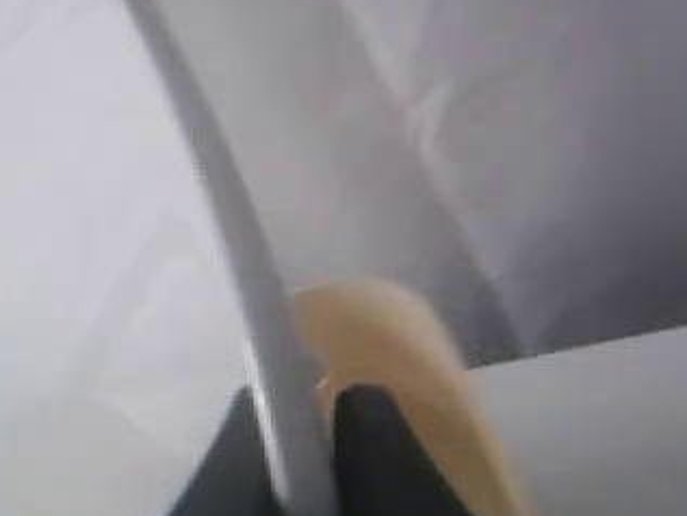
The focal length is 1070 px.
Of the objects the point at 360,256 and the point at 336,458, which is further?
the point at 360,256

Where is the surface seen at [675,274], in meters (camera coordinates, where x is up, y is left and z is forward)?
(-0.008, -0.181, 0.599)

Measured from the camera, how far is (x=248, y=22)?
48.2cm

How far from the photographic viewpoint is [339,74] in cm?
50.3

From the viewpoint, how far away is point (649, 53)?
1.624ft

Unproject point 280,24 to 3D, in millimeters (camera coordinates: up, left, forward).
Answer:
(107, 29, 483)

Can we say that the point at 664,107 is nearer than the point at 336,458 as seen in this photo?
No

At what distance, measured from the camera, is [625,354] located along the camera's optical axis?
0.545 metres

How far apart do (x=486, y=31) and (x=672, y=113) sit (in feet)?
0.342

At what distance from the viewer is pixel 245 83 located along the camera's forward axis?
50.7cm

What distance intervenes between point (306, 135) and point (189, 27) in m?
0.083

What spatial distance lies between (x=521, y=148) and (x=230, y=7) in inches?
6.47

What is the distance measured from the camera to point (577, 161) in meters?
0.545

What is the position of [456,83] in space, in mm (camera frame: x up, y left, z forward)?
(83, -54, 509)

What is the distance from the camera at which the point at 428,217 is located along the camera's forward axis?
0.576 metres

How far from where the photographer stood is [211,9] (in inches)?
18.77

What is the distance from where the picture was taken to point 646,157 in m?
0.541

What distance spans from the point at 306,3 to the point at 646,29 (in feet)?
0.505

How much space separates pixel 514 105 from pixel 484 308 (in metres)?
0.149
